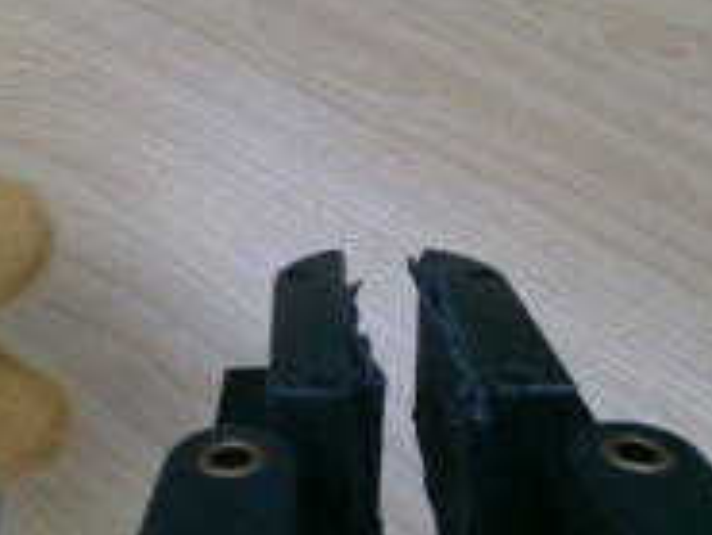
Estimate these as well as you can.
pixel (44, 163) z-depth ... 26.8 centimeters
distance from camera to pixel (275, 175) ... 26.1 centimeters
distance camera to pixel (240, 194) ... 25.6 centimeters
Distance (pixel (44, 163), pixel (240, 194)) ... 6.8 centimeters
dist pixel (48, 113) to pixel (386, 55) ... 11.8 centimeters
